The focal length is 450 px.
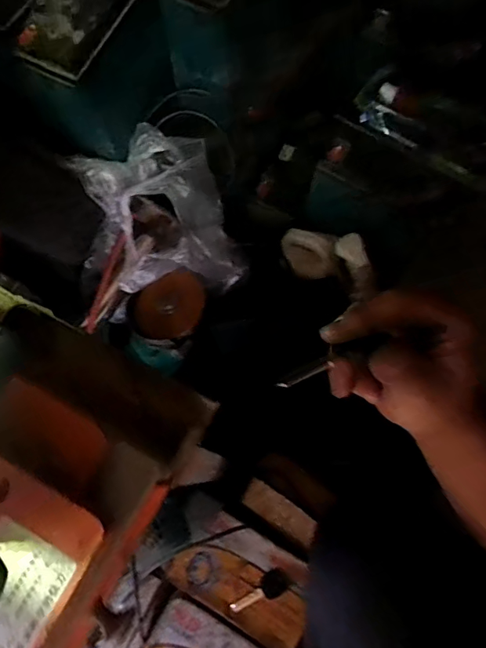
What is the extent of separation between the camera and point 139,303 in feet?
1.79

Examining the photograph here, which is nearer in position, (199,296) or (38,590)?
(38,590)

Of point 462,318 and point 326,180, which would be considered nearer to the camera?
point 326,180

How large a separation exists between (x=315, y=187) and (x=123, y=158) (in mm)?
234

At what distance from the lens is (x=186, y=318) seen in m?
0.55

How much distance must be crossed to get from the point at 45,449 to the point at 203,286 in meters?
0.36

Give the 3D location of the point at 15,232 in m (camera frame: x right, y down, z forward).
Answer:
(-0.251, -0.101, 0.495)

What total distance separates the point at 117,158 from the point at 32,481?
1.346 ft

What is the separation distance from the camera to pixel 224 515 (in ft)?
1.80

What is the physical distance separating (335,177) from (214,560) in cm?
47.6

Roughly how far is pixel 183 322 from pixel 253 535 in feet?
0.89

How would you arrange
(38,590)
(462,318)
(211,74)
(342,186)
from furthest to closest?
(462,318), (342,186), (211,74), (38,590)

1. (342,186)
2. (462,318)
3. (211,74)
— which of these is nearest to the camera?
(211,74)

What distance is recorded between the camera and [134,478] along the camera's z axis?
221mm

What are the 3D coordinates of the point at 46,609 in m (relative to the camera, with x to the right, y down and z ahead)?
(-0.076, 0.111, 0.174)

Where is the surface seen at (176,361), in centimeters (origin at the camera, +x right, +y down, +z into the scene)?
(-8.2, 4.6, 55.6)

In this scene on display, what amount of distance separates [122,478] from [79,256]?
37.8 centimetres

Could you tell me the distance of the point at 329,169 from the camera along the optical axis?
0.53m

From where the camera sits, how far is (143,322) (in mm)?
549

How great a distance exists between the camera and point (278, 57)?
56.7 cm

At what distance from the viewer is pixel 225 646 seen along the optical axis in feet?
1.66

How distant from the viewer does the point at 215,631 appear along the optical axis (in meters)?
0.51

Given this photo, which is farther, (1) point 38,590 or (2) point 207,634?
(2) point 207,634
